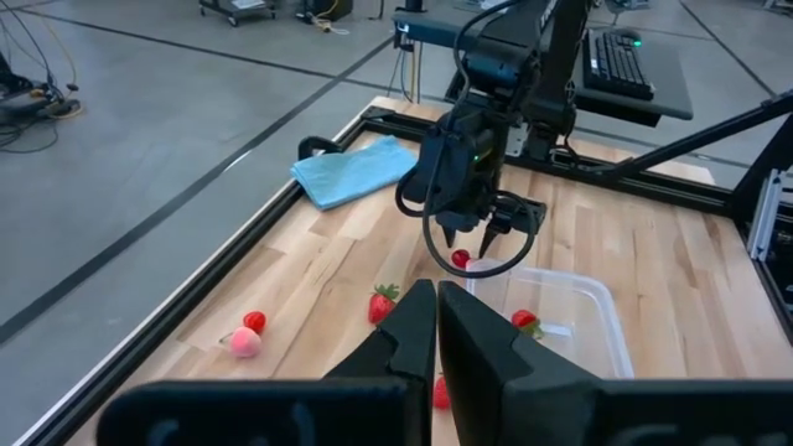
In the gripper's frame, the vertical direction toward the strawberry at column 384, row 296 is down.
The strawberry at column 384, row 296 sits 14.4 inches from the gripper's fingertips.
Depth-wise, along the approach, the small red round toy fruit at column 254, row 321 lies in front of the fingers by 10.4 inches.
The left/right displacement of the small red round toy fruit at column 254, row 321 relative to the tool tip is 6.5 inches left.
